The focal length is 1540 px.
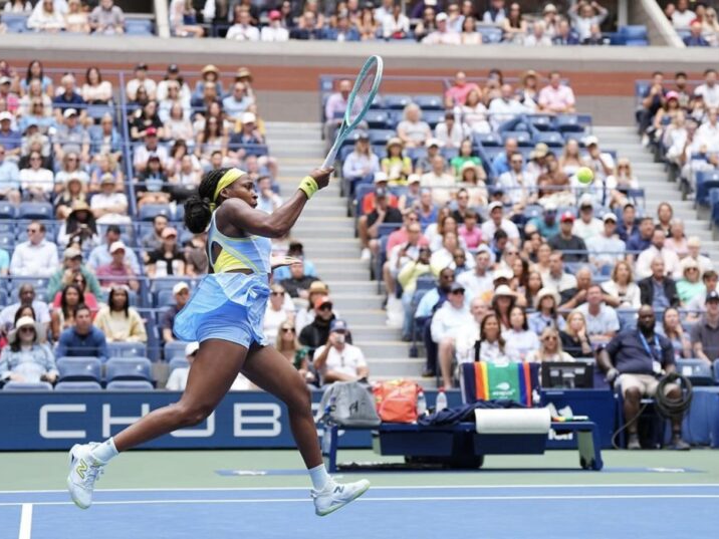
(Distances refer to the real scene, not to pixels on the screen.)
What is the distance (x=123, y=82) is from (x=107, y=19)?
2909 millimetres

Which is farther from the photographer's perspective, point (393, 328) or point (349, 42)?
point (349, 42)

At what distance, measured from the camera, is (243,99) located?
21480mm

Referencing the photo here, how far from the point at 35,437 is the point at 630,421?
5587 millimetres

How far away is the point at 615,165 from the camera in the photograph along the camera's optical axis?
70.6 feet

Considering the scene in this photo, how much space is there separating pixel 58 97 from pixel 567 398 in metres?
9.63

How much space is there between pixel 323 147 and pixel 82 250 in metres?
6.14

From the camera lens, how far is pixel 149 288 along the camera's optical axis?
54.3 feet

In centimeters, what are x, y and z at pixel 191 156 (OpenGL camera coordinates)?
(-206, 139, -1894)

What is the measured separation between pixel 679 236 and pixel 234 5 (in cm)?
1039

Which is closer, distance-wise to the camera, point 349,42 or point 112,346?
point 112,346

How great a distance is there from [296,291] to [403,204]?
8.14 ft

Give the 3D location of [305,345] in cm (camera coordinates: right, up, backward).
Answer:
(-54, -77, -1557)

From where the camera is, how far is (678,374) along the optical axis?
47.9 ft

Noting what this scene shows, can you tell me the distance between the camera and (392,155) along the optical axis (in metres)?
19.7

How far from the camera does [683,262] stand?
59.1 ft

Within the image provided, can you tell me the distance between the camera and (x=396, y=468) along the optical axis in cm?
1230

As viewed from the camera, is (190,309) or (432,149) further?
(432,149)

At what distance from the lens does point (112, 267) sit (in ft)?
54.9

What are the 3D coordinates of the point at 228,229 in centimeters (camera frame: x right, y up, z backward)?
(-63, 19, -745)

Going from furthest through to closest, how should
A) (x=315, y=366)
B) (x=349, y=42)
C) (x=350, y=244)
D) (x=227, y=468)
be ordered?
(x=349, y=42) > (x=350, y=244) > (x=315, y=366) > (x=227, y=468)

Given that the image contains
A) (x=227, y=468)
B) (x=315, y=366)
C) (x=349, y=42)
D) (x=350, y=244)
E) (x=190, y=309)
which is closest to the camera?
(x=190, y=309)

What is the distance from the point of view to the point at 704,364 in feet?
52.3
